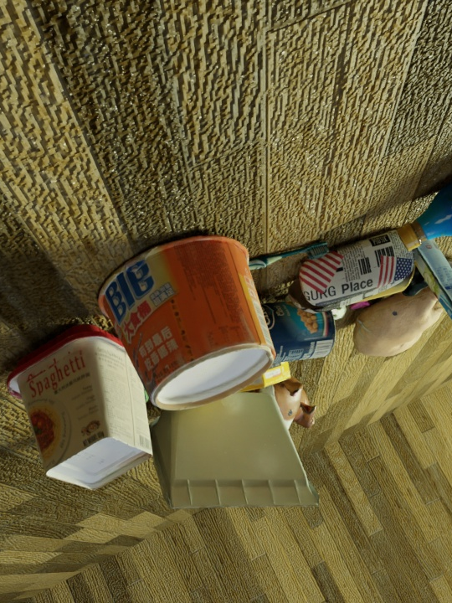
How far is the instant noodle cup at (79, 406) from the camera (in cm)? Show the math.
Endpoints: (53, 339), (115, 479)
True span ≈ 15.0 cm
Apparent span = √((115 - 53)² + (479 - 339)²) = 153 px
Focal length ≈ 770 px
Distance = focal length × true span / apparent span = 770 × 15.0 / 153 = 75.5 cm
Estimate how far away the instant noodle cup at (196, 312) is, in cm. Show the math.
Endpoints: (163, 244), (209, 402)
True span ≈ 15.4 cm
Apparent span = √((209 - 163)² + (402 - 244)²) = 165 px
Distance = focal length × true span / apparent span = 770 × 15.4 / 165 = 71.9 cm
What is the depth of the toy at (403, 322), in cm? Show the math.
Endpoints: (354, 347), (439, 303)
True span ≈ 15.3 cm
Apparent span = √((439 - 354)² + (347 - 303)²) = 96 px
Distance = focal length × true span / apparent span = 770 × 15.3 / 96 = 122.7 cm
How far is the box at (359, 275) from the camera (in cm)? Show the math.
Endpoints: (292, 292), (413, 255)
True span ≈ 15.3 cm
Apparent span = √((413 - 292)² + (292 - 255)²) = 127 px
Distance = focal length × true span / apparent span = 770 × 15.3 / 127 = 92.8 cm
